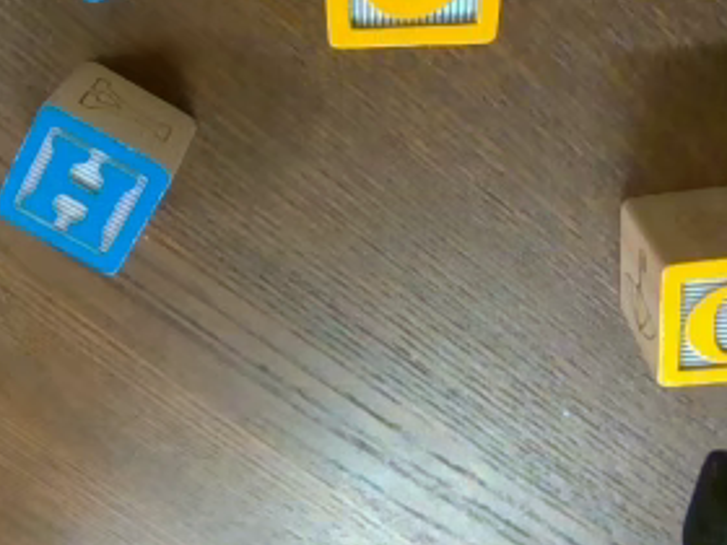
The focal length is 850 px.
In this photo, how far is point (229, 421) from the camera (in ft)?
0.78

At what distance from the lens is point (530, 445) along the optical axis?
24.1 centimetres

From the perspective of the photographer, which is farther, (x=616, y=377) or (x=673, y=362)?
(x=616, y=377)

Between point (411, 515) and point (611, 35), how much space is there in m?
0.14

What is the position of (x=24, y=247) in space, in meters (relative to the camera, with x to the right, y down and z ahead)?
(-0.088, -0.006, 0.208)

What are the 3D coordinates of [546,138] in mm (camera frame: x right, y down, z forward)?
(40, -30, 195)

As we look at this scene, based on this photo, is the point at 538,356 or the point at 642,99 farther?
the point at 538,356

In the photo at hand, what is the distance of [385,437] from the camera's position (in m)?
0.24

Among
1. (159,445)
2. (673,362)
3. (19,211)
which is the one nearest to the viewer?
(19,211)

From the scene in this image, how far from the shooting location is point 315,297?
0.709ft

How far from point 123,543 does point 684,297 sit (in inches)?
7.15

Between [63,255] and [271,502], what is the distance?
0.321 feet

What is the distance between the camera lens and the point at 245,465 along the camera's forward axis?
246mm

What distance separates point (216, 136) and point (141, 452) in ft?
0.34

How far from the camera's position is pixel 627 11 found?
180 mm

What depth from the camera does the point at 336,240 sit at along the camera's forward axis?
208 mm

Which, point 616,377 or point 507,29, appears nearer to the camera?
point 507,29

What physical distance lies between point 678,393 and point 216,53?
0.14 metres

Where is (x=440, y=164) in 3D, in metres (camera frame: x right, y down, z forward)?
(0.017, -0.025, 0.198)

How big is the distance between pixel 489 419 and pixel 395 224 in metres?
0.06

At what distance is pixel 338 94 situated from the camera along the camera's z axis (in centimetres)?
18.9

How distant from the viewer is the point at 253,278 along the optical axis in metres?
0.21

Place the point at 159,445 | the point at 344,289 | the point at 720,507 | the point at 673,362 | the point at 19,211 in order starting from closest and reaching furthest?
1. the point at 720,507
2. the point at 19,211
3. the point at 673,362
4. the point at 344,289
5. the point at 159,445
